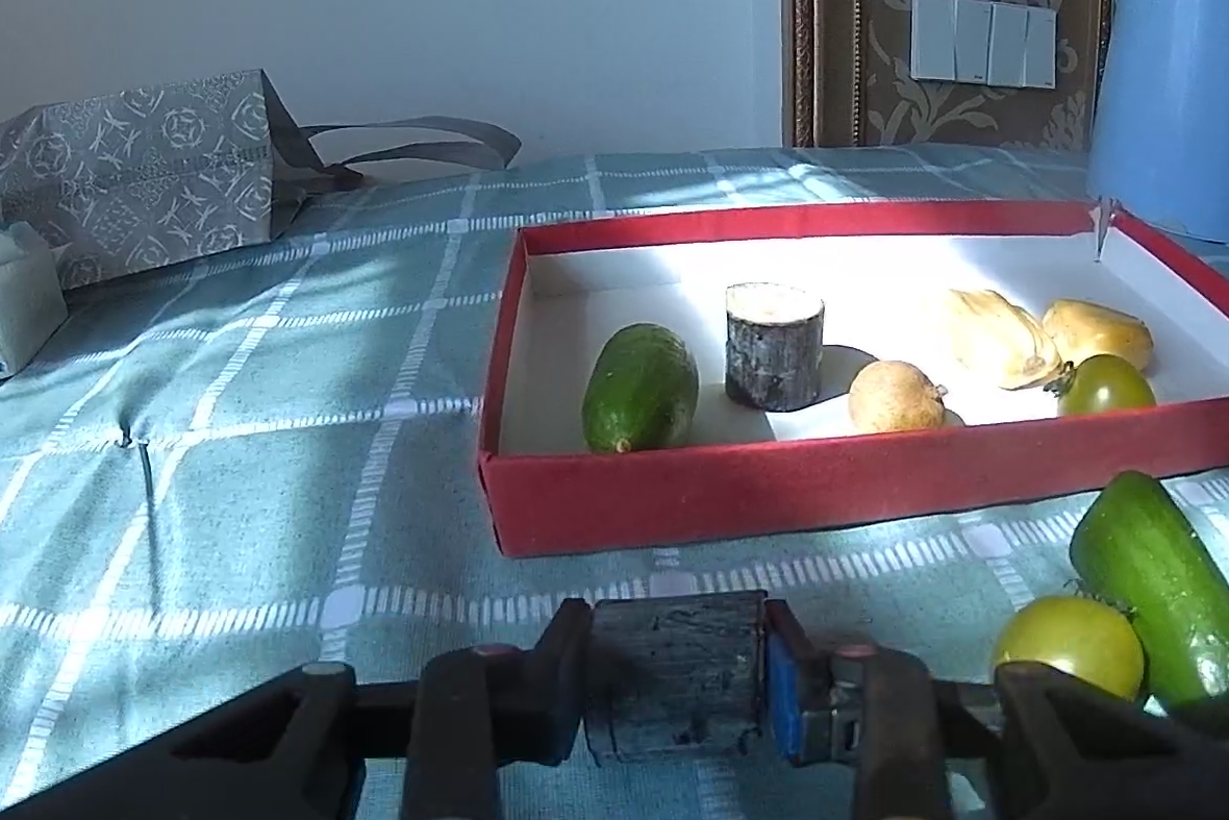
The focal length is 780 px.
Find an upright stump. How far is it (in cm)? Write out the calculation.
Location: (773, 345)
Endpoints: (774, 283), (774, 412)
Size in pixels = 412 − 283 = 129 px
Real size ≈ 4.4 cm
Depth = focal length × real size / size in pixels = 780 × 4.4 / 129 = 26.6 cm
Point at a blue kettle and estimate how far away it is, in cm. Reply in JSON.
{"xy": [1189, 76], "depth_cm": 42.0}
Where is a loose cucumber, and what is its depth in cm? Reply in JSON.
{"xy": [1163, 599], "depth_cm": 14.9}
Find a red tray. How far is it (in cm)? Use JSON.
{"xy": [910, 483], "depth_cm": 20.6}
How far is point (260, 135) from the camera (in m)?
0.42
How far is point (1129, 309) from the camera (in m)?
0.33
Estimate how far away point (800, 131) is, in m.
0.68
